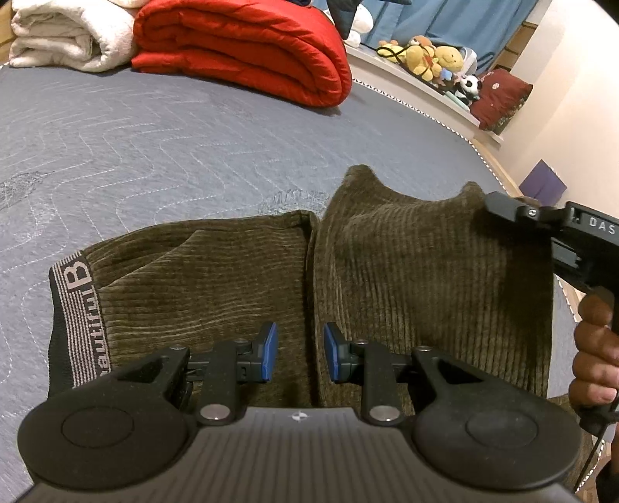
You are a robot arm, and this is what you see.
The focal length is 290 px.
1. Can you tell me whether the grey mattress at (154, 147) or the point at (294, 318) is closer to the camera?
The point at (294, 318).
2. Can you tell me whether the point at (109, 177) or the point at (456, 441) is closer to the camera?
The point at (456, 441).
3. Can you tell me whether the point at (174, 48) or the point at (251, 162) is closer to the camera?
The point at (251, 162).
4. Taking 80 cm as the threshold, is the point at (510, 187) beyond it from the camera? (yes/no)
Yes.
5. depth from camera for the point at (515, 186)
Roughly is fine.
About 102 cm.
